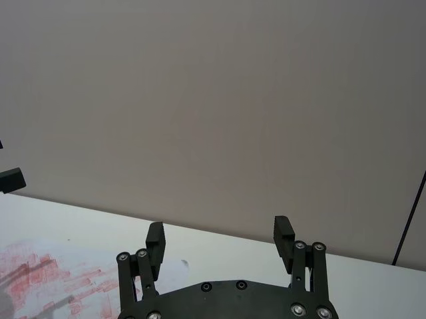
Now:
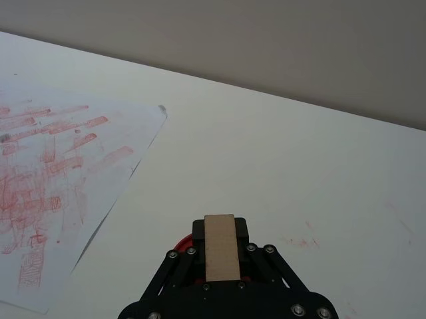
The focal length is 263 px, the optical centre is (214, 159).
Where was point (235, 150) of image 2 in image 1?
hidden
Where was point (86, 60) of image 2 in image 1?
[121, 223]
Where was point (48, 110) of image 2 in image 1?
[99, 270]
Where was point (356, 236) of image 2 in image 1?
out of view
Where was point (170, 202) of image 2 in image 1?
out of view
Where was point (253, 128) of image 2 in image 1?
[252, 272]
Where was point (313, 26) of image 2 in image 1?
[281, 199]
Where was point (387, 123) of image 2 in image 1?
[343, 258]
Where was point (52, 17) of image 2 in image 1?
[96, 193]
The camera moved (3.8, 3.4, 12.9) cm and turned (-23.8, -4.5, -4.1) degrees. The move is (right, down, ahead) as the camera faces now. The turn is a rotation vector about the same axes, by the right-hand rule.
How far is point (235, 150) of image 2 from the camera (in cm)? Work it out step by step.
In image 1: hidden, so can't triangulate
Depth ~ 24.4 cm
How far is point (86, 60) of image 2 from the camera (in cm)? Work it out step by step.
In image 1: (121, 223)
Lens distortion: small
Without the rotation = (121, 223) rotated by (23.8, 4.5, 4.1) degrees = (144, 106)
Parallax in x = 144 - 86 = 58 px
Pixels from centre = 144 - 214 = -70 px
Depth = (focal length * move right - pixels from centre * move ahead) / parallax = (263 * 3.8 - (-70) * 12.9) / 58 = (999.4 - (-903)) / 58 = 1902.4 / 58 = 32.8 cm
